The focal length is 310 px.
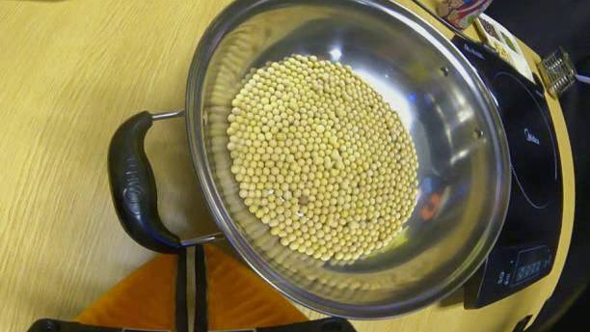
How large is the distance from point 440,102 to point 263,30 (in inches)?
6.89

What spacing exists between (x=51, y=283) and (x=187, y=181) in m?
0.120

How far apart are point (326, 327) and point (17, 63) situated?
28.7 centimetres

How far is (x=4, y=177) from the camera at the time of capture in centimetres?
13.8

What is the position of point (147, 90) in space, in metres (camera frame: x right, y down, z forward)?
(-0.107, -0.063, 0.201)

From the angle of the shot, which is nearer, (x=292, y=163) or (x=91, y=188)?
(x=91, y=188)

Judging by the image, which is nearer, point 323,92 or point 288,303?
point 288,303

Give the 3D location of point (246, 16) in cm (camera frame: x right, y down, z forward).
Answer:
(-2.8, -11.5, 18.7)

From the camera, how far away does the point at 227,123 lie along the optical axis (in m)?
0.212

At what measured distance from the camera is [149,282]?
0.358 feet

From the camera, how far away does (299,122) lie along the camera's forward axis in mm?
238

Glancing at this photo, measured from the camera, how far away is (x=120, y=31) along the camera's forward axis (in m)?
0.207

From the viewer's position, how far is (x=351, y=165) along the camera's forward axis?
0.243 m

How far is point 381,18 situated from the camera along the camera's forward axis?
0.236m

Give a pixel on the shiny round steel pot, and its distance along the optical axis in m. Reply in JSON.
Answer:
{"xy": [346, 149], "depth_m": 0.246}

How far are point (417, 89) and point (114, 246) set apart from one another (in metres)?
0.284

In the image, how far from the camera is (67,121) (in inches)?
6.65
